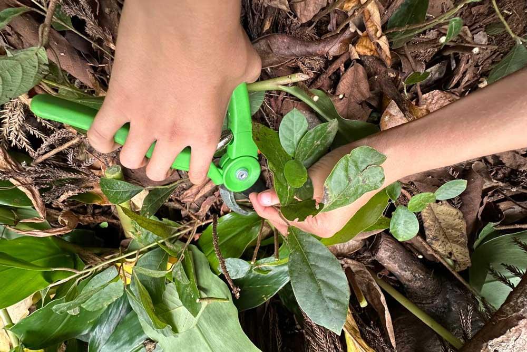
In real life, the dry stick at (222, 258) is about 59 mm long.
Measured across, the pruning shears at (222, 174) comes to 66 mm.
The fallen leaf at (447, 232) measures 36 mm across.
From one end to the other, the broad green leaf at (317, 281) is roughly 74 mm.
In camera coordinates, the green stem at (418, 313) has a depth of 377 mm.
A ruler laid along the fallen leaf at (447, 232) would read about 62 mm.
The physical width of the green stem at (418, 313) comes out to 7 mm.
